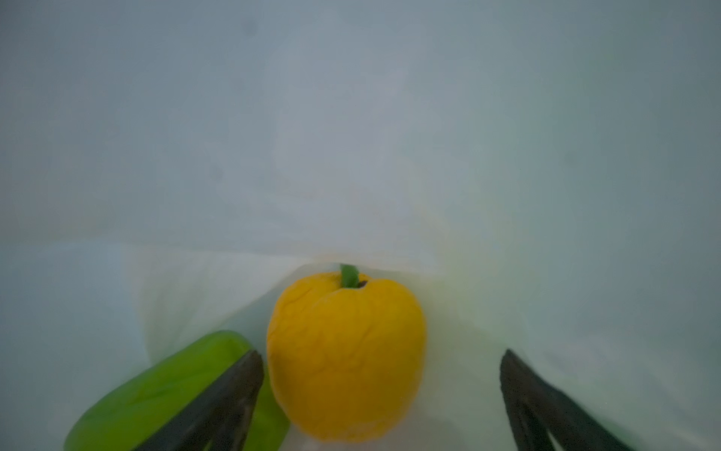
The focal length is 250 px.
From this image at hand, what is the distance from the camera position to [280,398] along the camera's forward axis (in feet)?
0.323

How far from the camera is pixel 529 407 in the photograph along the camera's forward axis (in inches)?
3.08

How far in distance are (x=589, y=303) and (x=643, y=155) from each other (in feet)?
0.316

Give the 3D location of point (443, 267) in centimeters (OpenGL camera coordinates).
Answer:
(3.9, -2.8, -15.5)

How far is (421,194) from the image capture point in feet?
0.600

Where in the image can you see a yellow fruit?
(346, 351)

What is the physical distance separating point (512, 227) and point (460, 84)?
5.31 inches

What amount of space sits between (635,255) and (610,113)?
0.098m

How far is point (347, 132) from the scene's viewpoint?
22.0 cm

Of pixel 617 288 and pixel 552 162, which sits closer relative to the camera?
pixel 617 288

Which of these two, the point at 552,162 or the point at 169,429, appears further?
the point at 552,162

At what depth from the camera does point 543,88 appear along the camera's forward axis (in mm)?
198

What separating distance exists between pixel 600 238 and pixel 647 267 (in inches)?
0.88

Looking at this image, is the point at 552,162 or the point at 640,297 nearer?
the point at 640,297

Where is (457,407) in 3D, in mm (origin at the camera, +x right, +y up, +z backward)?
(37, -86, -122)

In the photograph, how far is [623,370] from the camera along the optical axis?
113 mm

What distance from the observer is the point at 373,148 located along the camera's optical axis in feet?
0.696

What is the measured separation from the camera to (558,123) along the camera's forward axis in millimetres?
179
